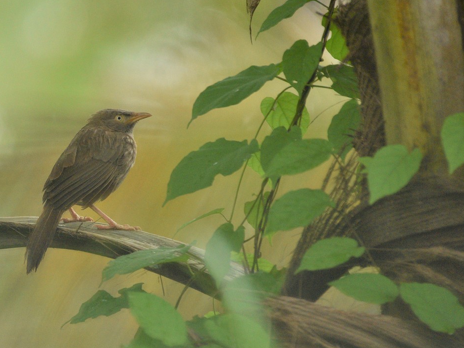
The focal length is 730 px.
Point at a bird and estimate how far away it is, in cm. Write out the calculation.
Position in the image: (86, 177)
Edges: (26, 270), (129, 112)
Size in the image = √((129 - 26)² + (270 - 112)²) = 189 px
True size ≈ 22.7 cm
Depth = focal length × true size / size in the image = 730 × 22.7 / 189 = 87.7 cm
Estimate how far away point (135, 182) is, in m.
0.953
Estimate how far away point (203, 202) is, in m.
0.919
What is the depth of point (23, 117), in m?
0.916
